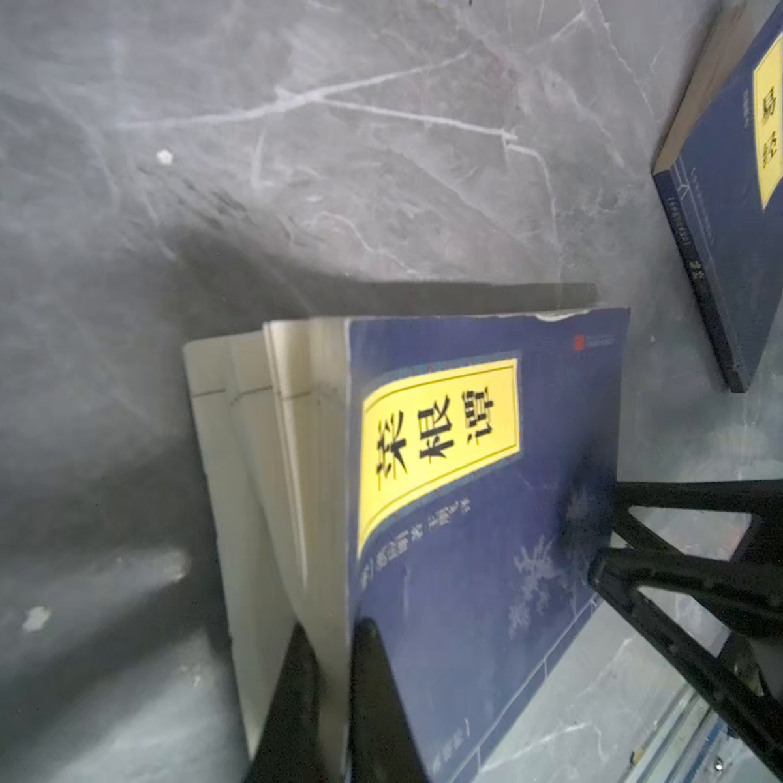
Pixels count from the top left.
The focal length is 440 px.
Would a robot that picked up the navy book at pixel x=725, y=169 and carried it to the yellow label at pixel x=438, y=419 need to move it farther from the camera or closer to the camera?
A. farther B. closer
B. closer
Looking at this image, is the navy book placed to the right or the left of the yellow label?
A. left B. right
B. right
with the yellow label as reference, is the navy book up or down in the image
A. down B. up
B. up
